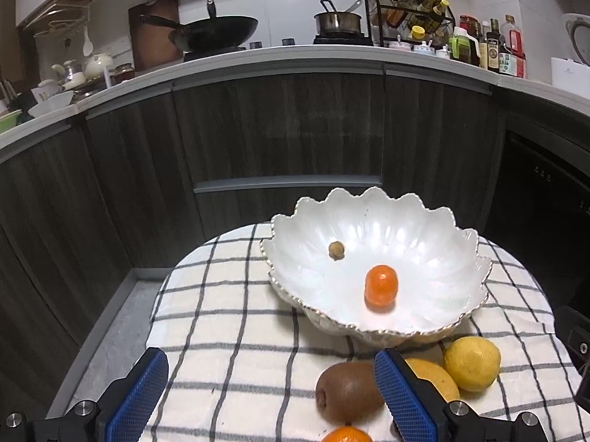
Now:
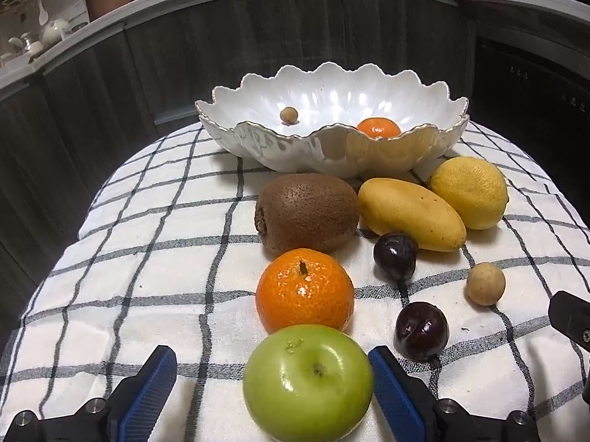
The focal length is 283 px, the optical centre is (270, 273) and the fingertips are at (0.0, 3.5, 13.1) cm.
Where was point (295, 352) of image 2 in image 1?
out of view
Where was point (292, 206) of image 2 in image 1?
[346, 397]
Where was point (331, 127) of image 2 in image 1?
[380, 329]
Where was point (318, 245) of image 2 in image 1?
[357, 418]
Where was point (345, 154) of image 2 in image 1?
[386, 340]
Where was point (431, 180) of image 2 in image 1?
[446, 353]
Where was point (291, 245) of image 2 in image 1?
[340, 418]
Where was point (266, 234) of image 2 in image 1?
[324, 409]
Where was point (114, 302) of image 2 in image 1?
[201, 433]
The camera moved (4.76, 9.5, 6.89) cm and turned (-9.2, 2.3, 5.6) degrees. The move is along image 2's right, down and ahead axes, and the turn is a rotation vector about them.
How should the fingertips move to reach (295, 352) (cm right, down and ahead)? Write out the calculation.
Same point in image 1: out of view, so can't triangulate
Depth ≈ 9.1 cm
Right of the camera = (x - centre x) · depth / focal length = (295 - 270) · 9.1 / 283 = 0.8 cm
Down from the camera = (y - centre y) · depth / focal length = (352 - 273) · 9.1 / 283 = 2.5 cm
From the fingertips = (right, down, depth) - fingertips = (0.8, 2.5, 9.1) - (0.0, 3.5, 13.1) = (0.8, -1.0, -4.0) cm
If I closed now, would that point be between the fingertips? no
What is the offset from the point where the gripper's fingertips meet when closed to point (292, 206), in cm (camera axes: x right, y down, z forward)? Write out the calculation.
Same point in image 1: (346, 397)
Lens distortion: too large to triangulate
Depth ≈ 14.9 cm
Right of the camera = (x - centre x) · depth / focal length = (292 - 270) · 14.9 / 283 = 1.2 cm
Down from the camera = (y - centre y) · depth / focal length = (206 - 273) · 14.9 / 283 = -3.5 cm
From the fingertips = (right, down, depth) - fingertips = (1.2, -3.5, 14.9) - (0.0, 3.5, 13.1) = (1.2, -7.0, 1.8) cm
If I closed now, would that point be between the fingertips? no
